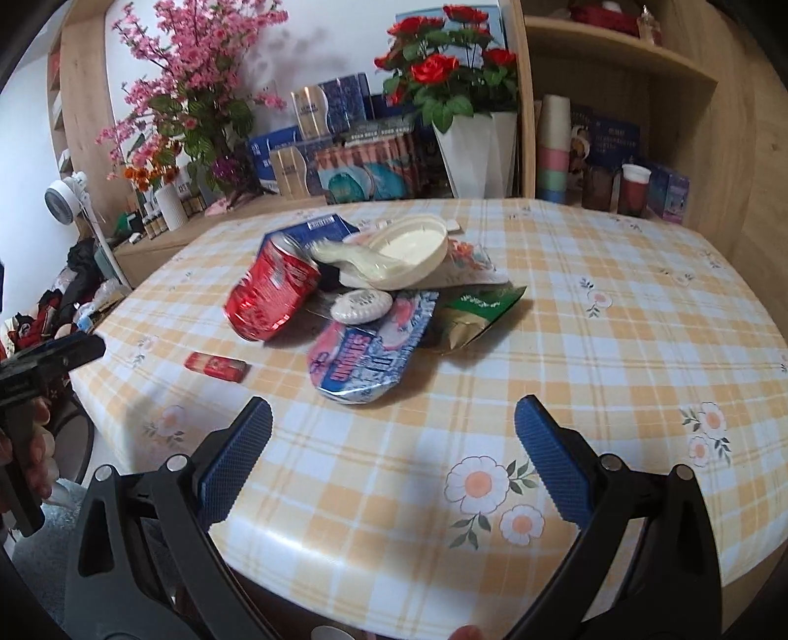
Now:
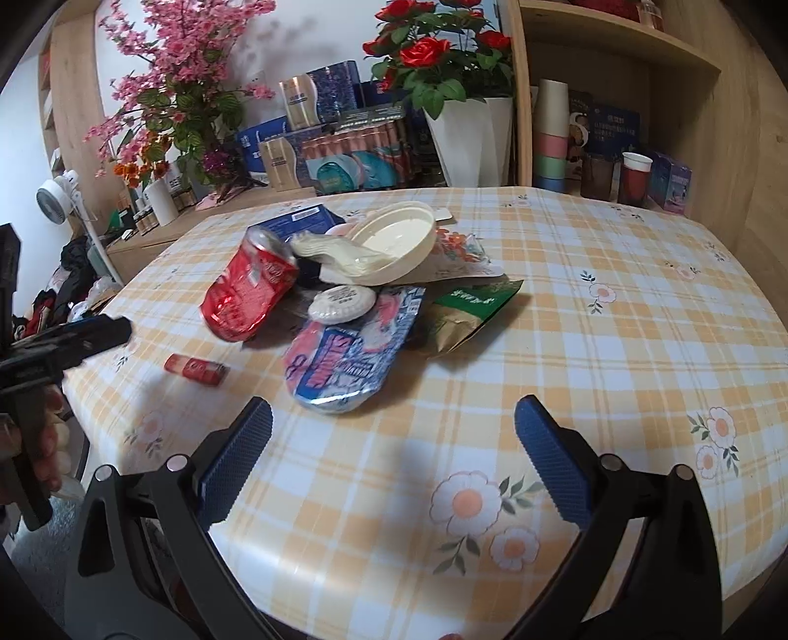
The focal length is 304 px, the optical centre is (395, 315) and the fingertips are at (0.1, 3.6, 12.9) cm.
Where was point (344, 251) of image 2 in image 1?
[362, 258]
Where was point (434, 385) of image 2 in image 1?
[447, 380]
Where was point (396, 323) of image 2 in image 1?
[413, 323]
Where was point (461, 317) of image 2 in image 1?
[470, 319]
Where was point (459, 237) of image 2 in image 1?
[467, 247]
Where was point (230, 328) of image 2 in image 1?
[254, 327]
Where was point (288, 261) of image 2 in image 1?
[312, 266]
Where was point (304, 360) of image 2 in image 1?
[327, 357]
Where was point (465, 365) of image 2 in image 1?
[474, 362]
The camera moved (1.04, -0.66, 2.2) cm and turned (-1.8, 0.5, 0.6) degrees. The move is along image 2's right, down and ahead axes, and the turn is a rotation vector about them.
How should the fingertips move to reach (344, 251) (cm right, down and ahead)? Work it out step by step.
Match in image 1: (362, 258)
Lens distortion: too large to triangulate
Depth ≈ 23.7 cm
Right of the camera ≈ -4.1 cm
Down from the camera ≈ -5.1 cm
From the fingertips = (right, down, depth) - fingertips = (-4.1, -5.1, 23.7) - (0.1, 3.6, 12.9) = (-4.2, -8.7, 10.8) cm
Between the fingers? no
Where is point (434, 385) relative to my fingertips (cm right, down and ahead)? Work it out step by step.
Match in image 1: (447, 380)
Lens distortion: small
Corrected for the turn = (447, 380) rotated by (1.8, -0.5, -0.6) degrees = (445, 369)
Disparity in y = 369 - 385 = -16 px
Pixels from centre = 369 - 315 = 54 px
Depth = (focal length * move down - pixels from centre * move ahead) / disparity = (304 * (-0.66) - 54 * 2.2) / (-16) = (-200.64 - 118.8) / (-16) = -319.44 / (-16) = 20.0 cm
Right of the camera ≈ 2.7 cm
Down from the camera ≈ 4.7 cm
From the fingertips = (right, down, depth) - fingertips = (2.7, 4.7, 20.0) - (0.1, 3.6, 12.9) = (2.6, 1.1, 7.1) cm
Between the fingers? no
